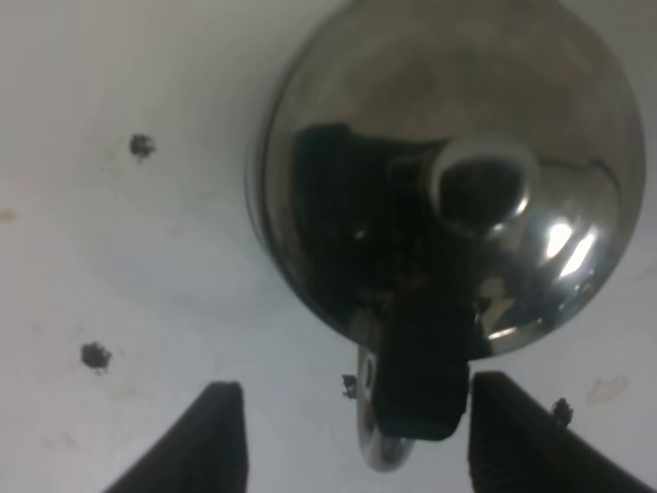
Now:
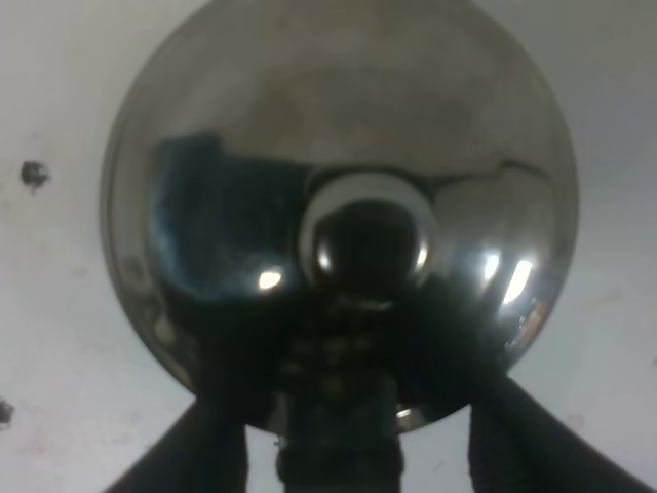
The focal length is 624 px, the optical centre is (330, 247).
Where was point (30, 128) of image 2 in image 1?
[139, 106]
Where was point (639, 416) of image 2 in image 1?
out of view
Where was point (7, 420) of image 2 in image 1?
[104, 365]
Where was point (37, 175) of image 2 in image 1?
[144, 146]
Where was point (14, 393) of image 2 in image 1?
[111, 341]
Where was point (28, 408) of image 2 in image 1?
[124, 355]
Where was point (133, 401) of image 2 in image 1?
[217, 351]
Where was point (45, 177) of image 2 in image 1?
[151, 148]
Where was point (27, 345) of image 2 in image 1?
[126, 297]
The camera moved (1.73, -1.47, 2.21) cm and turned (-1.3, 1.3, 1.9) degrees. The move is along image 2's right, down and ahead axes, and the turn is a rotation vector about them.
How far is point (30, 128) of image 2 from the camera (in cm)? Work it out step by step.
In image 1: (139, 106)
Lens distortion: small
Corrected for the turn = (139, 106) rotated by (1.3, -1.3, -1.9) degrees = (117, 97)
Disparity in x = 117 - 30 = 87 px
Pixels from centre = 117 - 330 = -213 px
Depth = (focal length * move right - pixels from centre * move ahead) / disparity = (624 * 1.73 - (-213) * 2.21) / 87 = (1079.52 - (-470.73)) / 87 = 1550.25 / 87 = 17.8 cm
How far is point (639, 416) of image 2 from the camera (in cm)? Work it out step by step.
In image 1: out of view, so can't triangulate
Depth by eye ~ 20.0 cm
